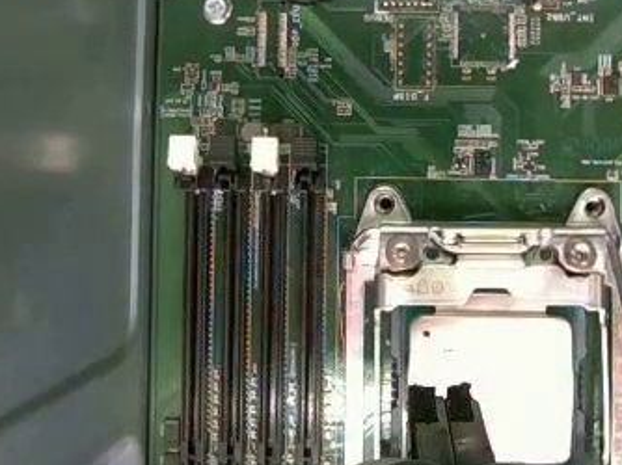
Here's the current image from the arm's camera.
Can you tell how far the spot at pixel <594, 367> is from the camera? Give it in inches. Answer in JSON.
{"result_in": 7.6}
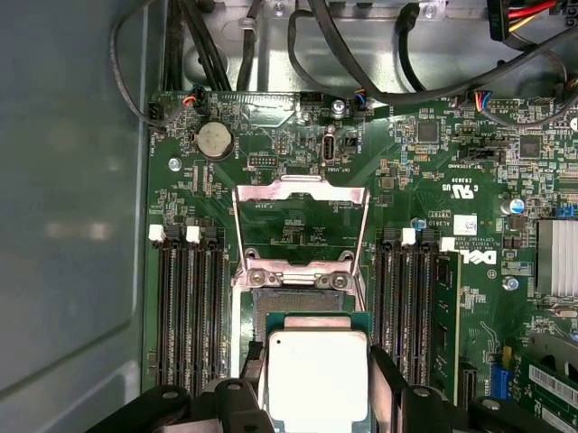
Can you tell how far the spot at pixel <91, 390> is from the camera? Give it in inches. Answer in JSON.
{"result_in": 6.4}
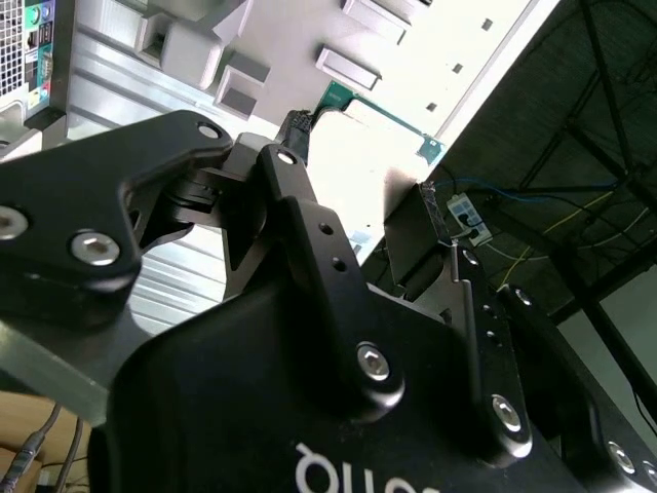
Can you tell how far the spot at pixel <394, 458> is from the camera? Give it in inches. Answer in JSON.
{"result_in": 2.5}
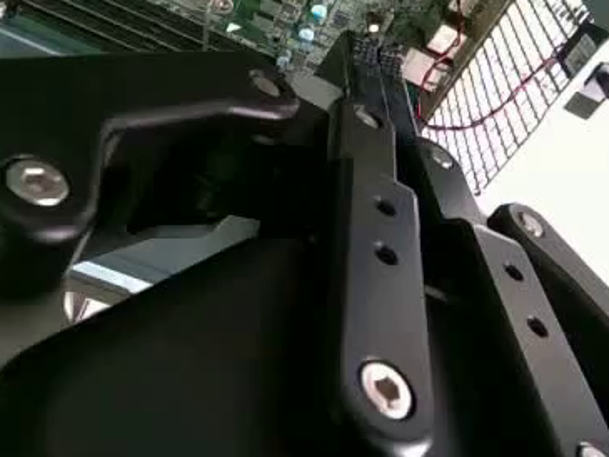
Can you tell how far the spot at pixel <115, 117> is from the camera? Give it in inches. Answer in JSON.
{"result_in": 3.5}
